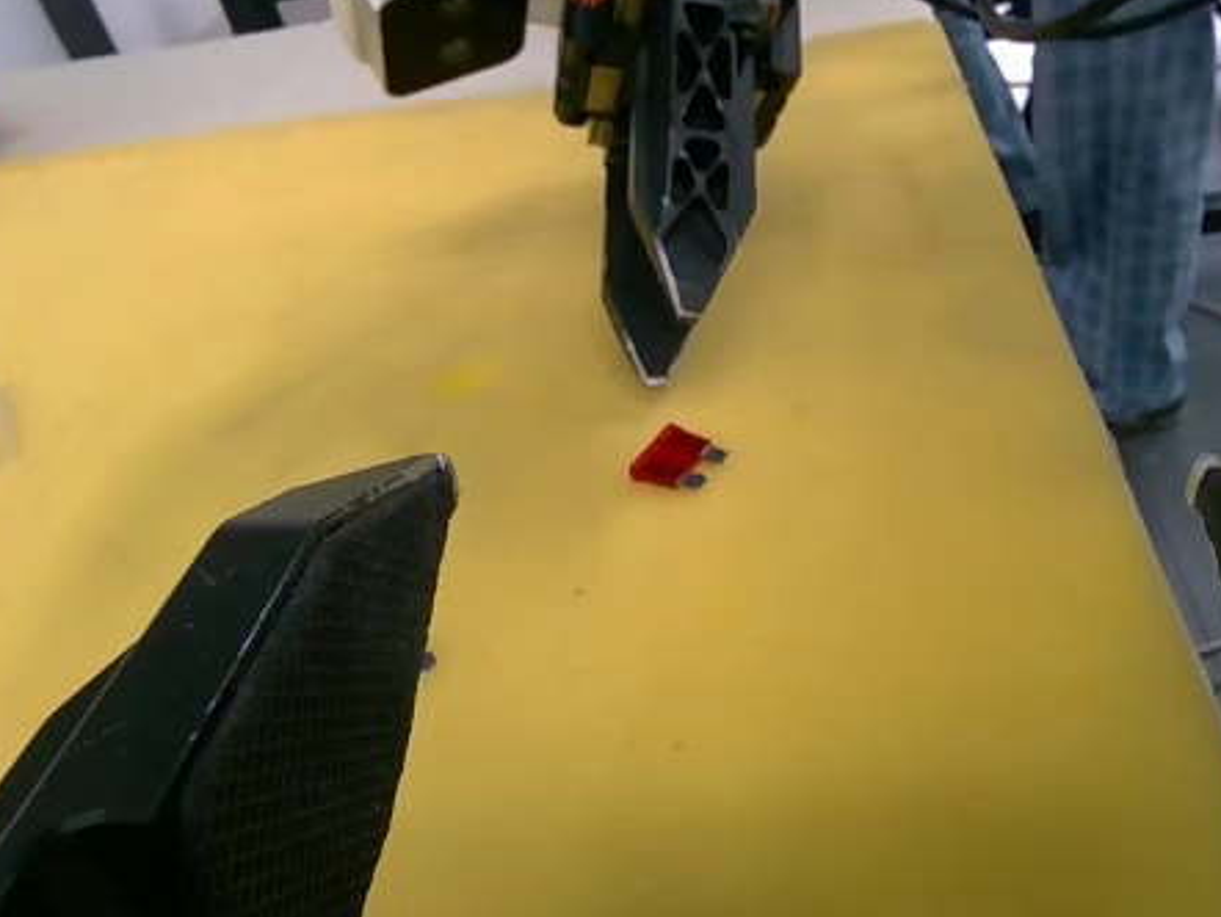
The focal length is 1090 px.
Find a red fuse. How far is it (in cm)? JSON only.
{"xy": [672, 462], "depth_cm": 26.5}
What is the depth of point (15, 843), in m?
0.055
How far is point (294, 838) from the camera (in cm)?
6.8
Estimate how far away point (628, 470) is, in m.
0.269
